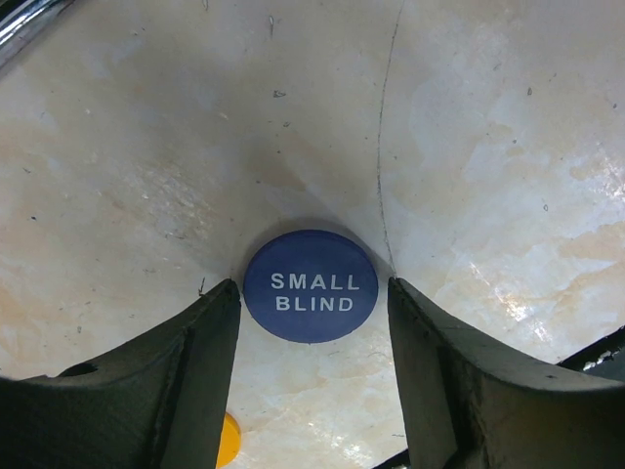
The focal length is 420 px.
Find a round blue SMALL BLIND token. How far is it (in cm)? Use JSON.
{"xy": [310, 287], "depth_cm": 14.1}
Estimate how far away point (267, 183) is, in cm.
13.3
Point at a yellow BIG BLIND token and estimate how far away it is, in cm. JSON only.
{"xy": [231, 439], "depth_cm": 19.0}
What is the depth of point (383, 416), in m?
0.189
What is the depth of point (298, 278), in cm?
14.0
